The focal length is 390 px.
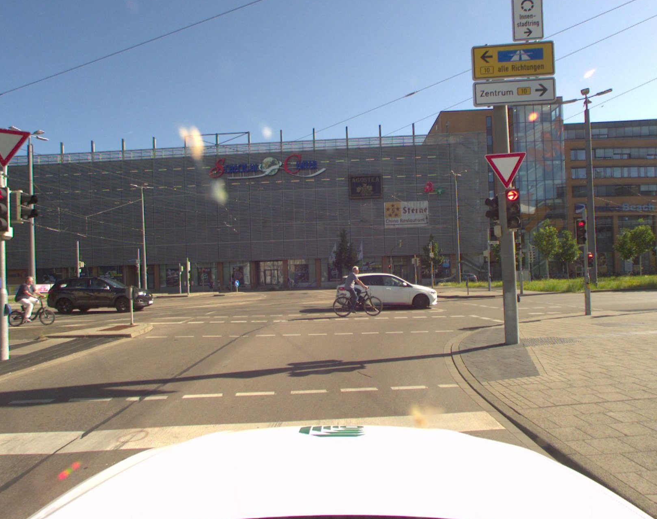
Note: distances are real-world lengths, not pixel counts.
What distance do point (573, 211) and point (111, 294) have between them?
71815 mm

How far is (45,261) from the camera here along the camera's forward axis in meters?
65.2

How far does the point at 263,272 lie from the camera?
66166mm

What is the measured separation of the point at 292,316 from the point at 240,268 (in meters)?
51.2

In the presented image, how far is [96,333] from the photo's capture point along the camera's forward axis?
9.99m

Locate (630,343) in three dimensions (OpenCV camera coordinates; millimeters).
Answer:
(5644, 1558, 7376)

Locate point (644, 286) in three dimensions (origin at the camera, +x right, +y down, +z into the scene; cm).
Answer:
(1938, 169, 2436)

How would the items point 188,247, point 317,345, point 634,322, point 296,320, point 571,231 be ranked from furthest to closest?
point 188,247 > point 571,231 > point 296,320 > point 634,322 > point 317,345

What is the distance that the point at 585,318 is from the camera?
38.7ft

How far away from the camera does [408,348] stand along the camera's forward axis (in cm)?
814

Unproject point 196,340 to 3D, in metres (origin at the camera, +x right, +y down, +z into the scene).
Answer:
(-3.19, 1.92, 9.38)

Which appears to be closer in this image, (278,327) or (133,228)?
(278,327)

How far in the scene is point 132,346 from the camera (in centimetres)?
856

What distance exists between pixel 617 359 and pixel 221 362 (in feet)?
21.7

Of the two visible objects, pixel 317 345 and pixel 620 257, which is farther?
pixel 620 257

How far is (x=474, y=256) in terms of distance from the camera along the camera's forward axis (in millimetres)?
64075

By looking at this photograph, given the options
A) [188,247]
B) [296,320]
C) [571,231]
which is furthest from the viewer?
[188,247]

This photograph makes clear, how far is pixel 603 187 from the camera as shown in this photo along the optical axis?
67850 mm

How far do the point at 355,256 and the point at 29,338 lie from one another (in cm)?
4573

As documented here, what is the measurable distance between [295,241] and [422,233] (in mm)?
20143

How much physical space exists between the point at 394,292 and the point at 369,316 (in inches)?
117

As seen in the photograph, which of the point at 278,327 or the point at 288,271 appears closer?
the point at 278,327

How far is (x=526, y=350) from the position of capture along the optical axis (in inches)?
290
